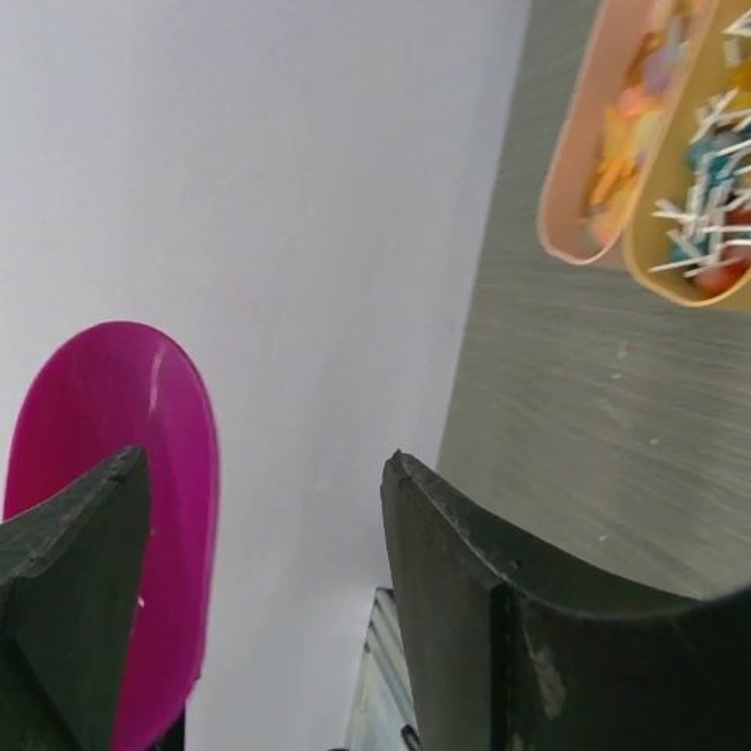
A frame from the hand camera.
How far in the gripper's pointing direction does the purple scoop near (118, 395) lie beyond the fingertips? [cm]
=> 1 cm.
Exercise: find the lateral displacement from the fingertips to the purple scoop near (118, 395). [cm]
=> Left 3 cm.
